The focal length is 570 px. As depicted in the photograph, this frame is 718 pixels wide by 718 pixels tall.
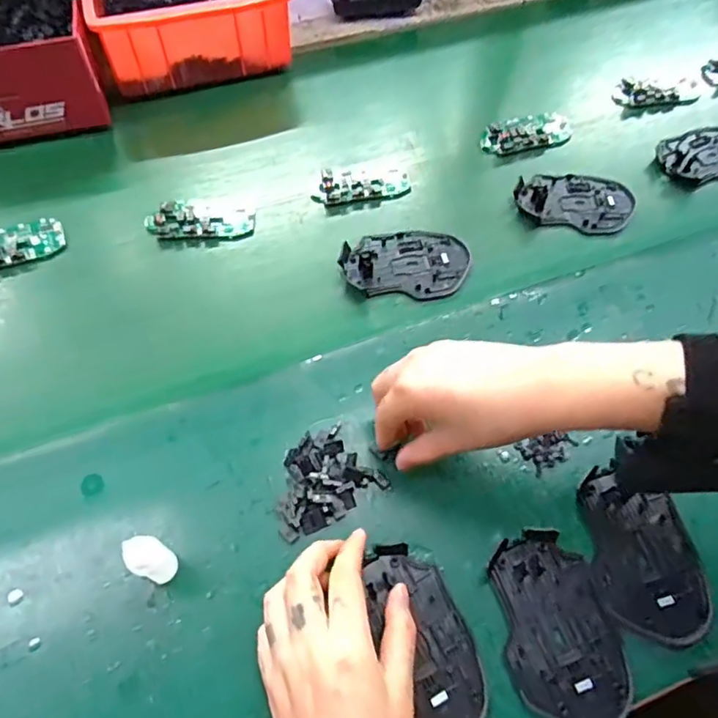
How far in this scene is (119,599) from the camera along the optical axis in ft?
1.211

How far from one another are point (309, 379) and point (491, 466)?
0.153 m

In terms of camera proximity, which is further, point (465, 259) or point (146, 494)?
point (465, 259)

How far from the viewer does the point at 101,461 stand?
0.411 metres

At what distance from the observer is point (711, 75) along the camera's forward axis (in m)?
0.660

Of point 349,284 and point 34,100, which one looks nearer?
point 349,284

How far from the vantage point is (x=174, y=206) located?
0.527m

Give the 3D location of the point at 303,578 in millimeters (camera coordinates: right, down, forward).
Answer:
(-33, 130, 337)

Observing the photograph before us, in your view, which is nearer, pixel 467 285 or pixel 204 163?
pixel 467 285

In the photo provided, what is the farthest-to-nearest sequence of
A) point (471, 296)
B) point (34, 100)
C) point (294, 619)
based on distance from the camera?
point (34, 100), point (471, 296), point (294, 619)

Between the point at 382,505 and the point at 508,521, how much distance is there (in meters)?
0.089

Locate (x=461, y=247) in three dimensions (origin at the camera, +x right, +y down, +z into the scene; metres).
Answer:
(0.094, -0.103, 0.523)

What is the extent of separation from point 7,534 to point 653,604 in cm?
43.2

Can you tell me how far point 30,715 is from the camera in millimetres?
336

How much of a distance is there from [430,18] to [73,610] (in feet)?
2.380

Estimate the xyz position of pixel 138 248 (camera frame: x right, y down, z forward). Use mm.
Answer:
(-205, -103, 526)

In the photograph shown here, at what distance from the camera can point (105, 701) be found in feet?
1.118

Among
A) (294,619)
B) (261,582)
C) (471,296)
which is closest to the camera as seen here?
(294,619)

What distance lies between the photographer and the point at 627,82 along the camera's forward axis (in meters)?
0.641

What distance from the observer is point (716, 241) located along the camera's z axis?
1.751 feet

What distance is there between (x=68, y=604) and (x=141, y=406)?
14.9 cm

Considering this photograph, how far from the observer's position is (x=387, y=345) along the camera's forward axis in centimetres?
46.5

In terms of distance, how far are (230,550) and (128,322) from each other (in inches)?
8.87
